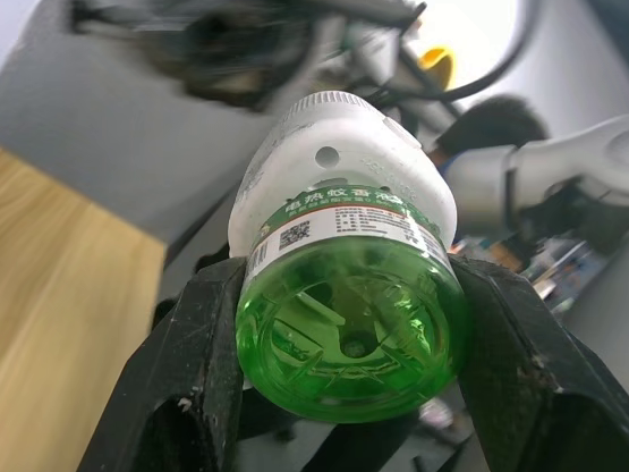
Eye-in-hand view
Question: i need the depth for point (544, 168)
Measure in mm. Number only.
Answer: 289

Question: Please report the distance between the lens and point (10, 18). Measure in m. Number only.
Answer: 0.53

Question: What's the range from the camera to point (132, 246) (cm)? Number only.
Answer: 52

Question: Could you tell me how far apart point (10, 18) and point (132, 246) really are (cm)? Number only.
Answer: 31

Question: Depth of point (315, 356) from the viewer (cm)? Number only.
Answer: 8

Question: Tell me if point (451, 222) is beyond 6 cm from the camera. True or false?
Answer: True

